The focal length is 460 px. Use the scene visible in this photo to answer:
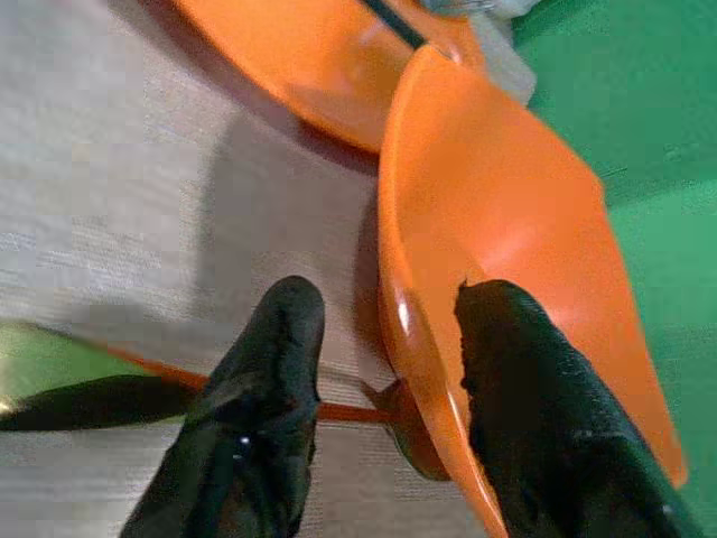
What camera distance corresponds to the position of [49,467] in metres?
0.09

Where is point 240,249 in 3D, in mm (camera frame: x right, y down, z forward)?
(-36, -4, 140)

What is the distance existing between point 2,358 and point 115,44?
0.09 meters

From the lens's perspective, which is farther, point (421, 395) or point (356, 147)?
point (356, 147)

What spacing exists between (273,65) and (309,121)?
22mm

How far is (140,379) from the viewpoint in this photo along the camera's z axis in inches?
4.18

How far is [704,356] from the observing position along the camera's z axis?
0.736 ft

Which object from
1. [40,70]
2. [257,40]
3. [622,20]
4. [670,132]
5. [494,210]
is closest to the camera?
[40,70]

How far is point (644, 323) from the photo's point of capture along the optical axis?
0.25 metres

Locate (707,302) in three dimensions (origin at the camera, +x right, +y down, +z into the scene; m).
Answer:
(0.179, 0.020, 0.230)

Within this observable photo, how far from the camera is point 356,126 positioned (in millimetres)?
172

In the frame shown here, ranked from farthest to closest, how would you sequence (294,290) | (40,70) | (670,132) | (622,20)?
(622,20) > (670,132) > (40,70) > (294,290)

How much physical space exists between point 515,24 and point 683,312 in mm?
264

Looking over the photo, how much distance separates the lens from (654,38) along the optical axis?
0.29 meters

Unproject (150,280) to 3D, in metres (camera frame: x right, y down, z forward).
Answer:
(-0.054, 0.004, 0.118)

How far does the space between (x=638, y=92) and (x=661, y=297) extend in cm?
13.5

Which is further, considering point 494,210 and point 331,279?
point 494,210

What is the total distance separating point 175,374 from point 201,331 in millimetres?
15

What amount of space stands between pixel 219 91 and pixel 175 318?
0.08m

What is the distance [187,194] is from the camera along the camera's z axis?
0.435 feet

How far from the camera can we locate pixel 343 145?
183 mm

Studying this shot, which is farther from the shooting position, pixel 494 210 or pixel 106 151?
pixel 494 210

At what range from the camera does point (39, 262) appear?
10.2 cm
